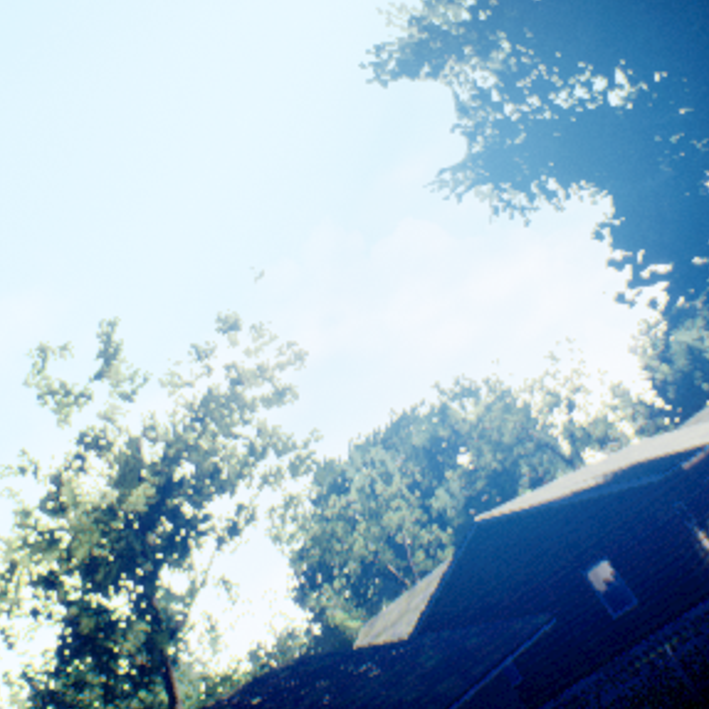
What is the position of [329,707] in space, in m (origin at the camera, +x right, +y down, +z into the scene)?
(-0.38, 5.54, 14.47)

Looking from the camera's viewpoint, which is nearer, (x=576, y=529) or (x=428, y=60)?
(x=576, y=529)

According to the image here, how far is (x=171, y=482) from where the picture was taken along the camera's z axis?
31977mm

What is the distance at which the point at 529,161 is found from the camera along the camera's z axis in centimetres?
2976

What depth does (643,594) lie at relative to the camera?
26416 millimetres

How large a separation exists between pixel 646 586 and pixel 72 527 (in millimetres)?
17355

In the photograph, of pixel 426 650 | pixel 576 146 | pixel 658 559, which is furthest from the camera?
pixel 576 146

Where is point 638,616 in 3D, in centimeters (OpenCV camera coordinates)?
(882, 771, 2655)

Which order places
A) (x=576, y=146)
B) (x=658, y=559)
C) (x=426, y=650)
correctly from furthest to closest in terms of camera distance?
(x=576, y=146) → (x=658, y=559) → (x=426, y=650)

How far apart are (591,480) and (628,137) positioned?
12.3m

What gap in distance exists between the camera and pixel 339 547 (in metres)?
79.0

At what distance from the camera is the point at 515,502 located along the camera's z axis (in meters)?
30.4

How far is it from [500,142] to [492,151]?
0.67m

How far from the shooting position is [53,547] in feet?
101

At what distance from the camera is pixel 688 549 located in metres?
26.2

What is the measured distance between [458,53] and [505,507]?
55.3 feet

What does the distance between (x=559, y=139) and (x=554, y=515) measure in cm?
1351

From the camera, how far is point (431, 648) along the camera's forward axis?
53.8 ft

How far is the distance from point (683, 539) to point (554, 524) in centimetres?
396

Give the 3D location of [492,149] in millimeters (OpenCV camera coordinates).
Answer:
(5778, -8625, 31717)

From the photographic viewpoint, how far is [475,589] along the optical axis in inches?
1171

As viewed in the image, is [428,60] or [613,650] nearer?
[613,650]

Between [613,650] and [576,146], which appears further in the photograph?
[576,146]
